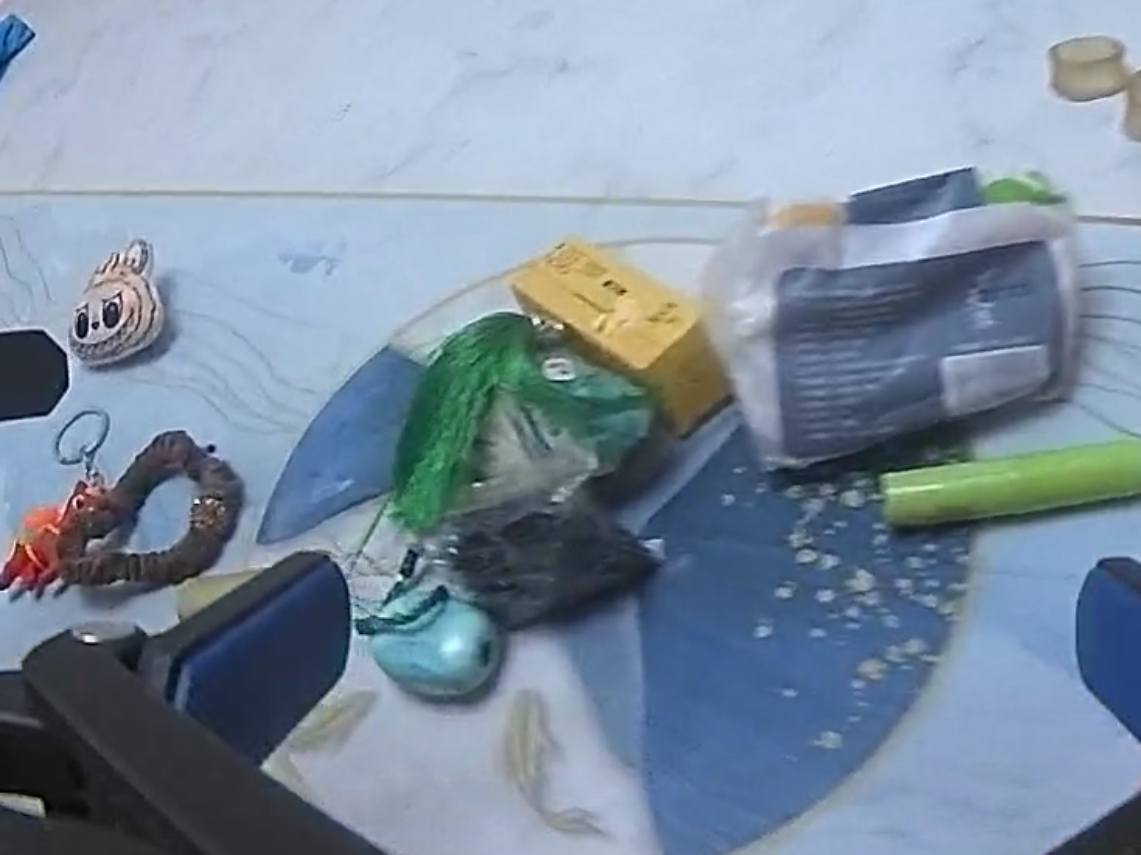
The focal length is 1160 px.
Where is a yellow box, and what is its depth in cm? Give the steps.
Location: (619, 313)
Edge pixels: (598, 363), (662, 282)
Apparent size = √((662 - 598)² + (363 - 282)²) = 103 px
Physical size ≈ 3.5 cm
Distance from the camera = focal length × physical size / apparent size = 1160 × 3.5 / 103 = 39.4 cm
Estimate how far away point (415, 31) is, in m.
0.596
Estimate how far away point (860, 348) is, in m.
0.339
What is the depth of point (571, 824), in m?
0.294
